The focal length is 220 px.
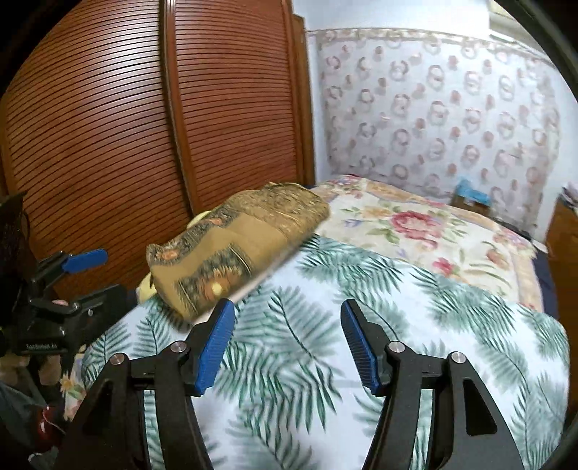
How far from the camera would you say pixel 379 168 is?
1830 mm

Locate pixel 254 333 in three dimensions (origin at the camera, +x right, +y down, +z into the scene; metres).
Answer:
(-0.041, 0.108, 0.267)

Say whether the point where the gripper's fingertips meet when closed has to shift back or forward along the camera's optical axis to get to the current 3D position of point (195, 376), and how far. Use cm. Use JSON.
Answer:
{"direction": "back", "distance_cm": 6.2}

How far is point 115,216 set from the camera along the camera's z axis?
64.1 centimetres

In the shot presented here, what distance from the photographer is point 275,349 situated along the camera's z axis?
247mm

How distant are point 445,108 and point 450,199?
2.502 ft

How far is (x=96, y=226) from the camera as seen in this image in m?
0.587

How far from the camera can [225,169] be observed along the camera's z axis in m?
0.906

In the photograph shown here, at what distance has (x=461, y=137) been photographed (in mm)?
1209

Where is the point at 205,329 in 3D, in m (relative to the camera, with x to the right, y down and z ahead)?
(-0.037, 0.037, 0.093)

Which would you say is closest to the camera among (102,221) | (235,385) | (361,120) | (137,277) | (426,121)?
(235,385)

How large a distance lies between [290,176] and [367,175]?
3.452 ft

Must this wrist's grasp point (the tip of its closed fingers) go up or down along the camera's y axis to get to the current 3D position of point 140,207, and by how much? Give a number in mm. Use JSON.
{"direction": "up", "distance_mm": 187}

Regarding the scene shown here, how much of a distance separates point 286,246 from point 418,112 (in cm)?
179.9

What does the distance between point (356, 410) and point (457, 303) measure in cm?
21.6

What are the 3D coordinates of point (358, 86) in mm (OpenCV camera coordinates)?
(619, -1404, 1530)

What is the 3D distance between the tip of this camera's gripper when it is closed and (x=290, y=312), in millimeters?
170

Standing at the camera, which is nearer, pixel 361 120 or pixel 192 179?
pixel 192 179

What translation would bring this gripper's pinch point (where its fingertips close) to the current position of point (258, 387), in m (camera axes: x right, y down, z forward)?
(-0.032, 0.113, 0.078)

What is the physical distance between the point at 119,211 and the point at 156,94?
1.486 feet

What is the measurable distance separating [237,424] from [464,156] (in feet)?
6.627

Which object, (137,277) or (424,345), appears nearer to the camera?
(424,345)

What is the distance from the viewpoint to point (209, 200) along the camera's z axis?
0.898 meters

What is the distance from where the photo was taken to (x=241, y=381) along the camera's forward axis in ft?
0.701

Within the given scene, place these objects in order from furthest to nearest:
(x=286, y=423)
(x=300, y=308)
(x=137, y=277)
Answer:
1. (x=137, y=277)
2. (x=300, y=308)
3. (x=286, y=423)

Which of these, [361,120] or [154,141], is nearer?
[154,141]

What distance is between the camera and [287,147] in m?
1.143
